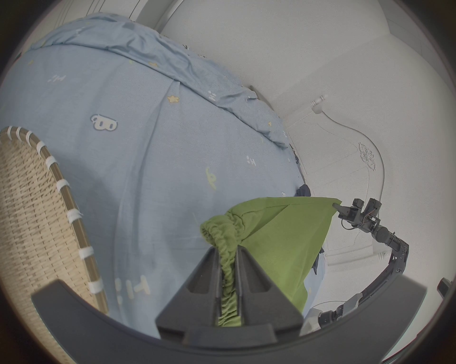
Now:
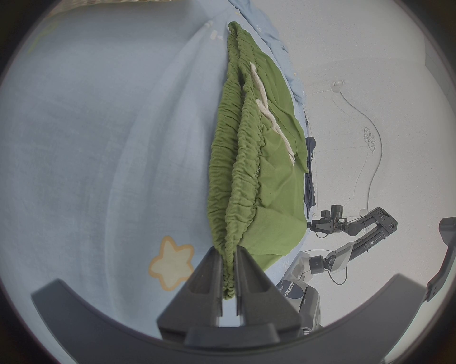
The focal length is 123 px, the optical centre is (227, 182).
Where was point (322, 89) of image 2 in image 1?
[303, 114]
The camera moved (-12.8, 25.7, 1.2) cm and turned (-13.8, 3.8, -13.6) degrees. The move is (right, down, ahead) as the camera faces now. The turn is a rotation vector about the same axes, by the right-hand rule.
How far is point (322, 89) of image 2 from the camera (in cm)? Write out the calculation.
Match in image 1: (303, 114)
Lens distortion: too large to triangulate
Depth ≈ 88.4 cm
